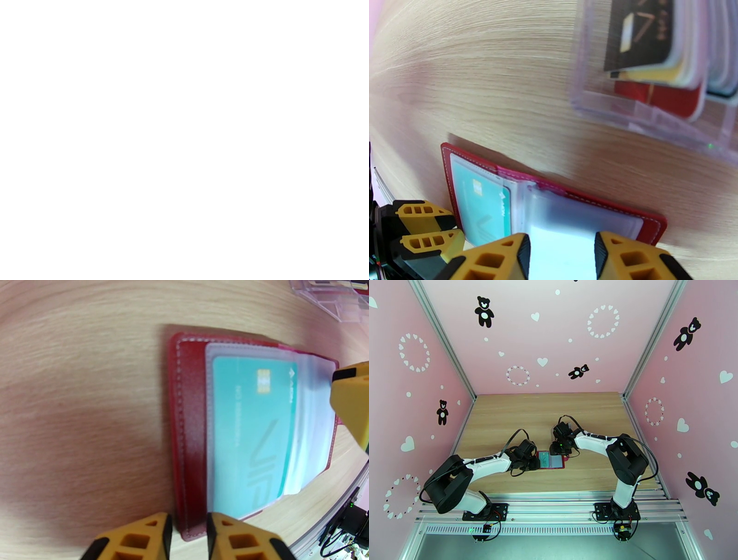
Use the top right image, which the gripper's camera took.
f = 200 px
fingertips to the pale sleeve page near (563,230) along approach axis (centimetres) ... 1.1
